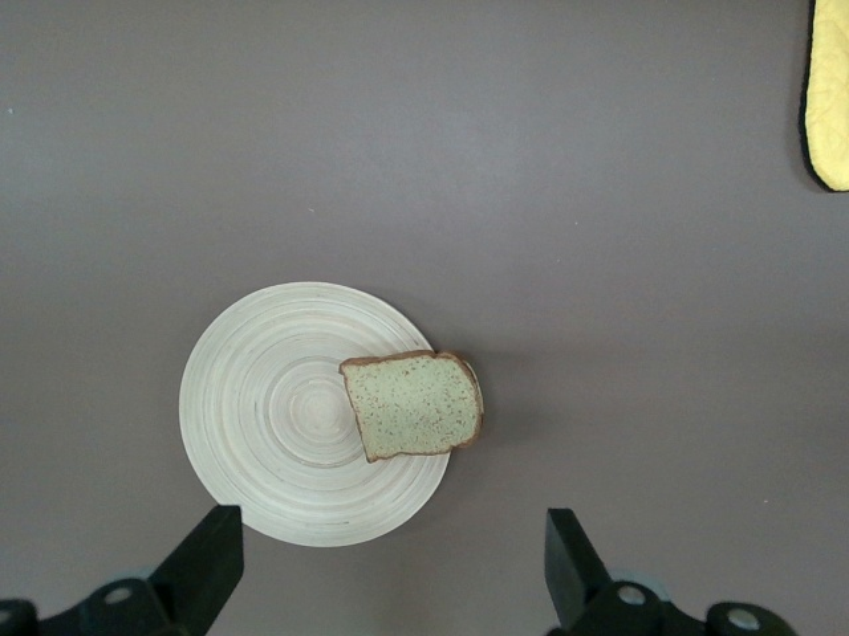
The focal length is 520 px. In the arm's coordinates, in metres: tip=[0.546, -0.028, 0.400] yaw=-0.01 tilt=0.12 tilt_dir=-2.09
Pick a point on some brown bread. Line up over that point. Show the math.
Brown bread: at (413, 403)
Spot straight below the gripper: (441, 308)
Offset right in the image ≈ -0.029 m
Offset up in the image ≈ -0.091 m
Image right, in the arm's axes = (cos(yaw), sin(yaw)) = (cos(-0.01), sin(-0.01)) = (1.000, -0.010)
Image up, in the arm's axes = (-sin(yaw), cos(yaw)) = (0.010, 1.000)
Move = offset right · image right + offset up · image up = -0.029 · (1.000, -0.010) + (-0.091) · (0.010, 1.000) = (-0.030, -0.091) m
New position = tip + move = (0.546, -0.028) + (-0.030, -0.091) = (0.516, -0.119) m
Length of the move = √((-0.030)² + (-0.091)²) = 0.096 m
Lined up already (within 0.02 m)? 0.096 ≥ 0.02, so no
